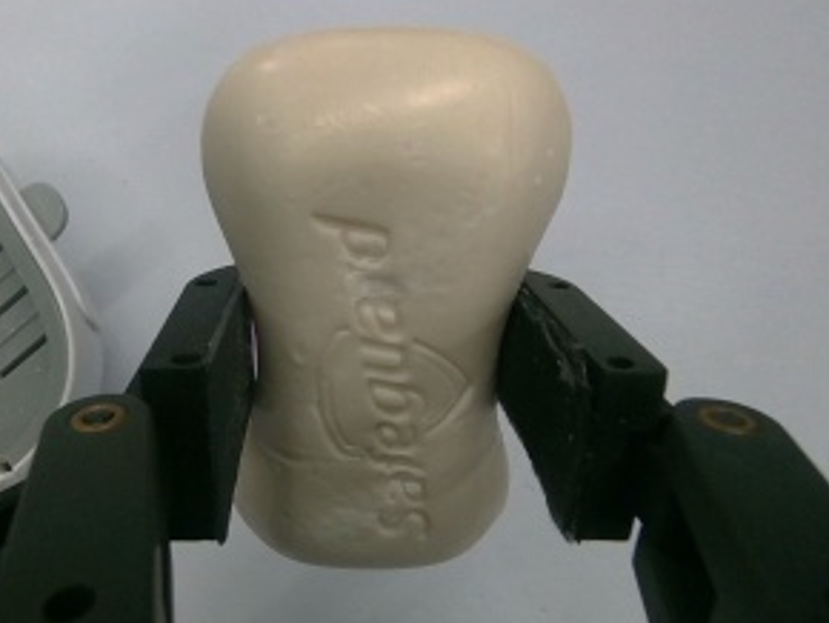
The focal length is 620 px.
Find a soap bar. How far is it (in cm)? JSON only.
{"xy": [384, 132], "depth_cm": 8.1}
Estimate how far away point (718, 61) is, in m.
0.251
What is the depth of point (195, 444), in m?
0.079
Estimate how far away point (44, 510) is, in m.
0.060
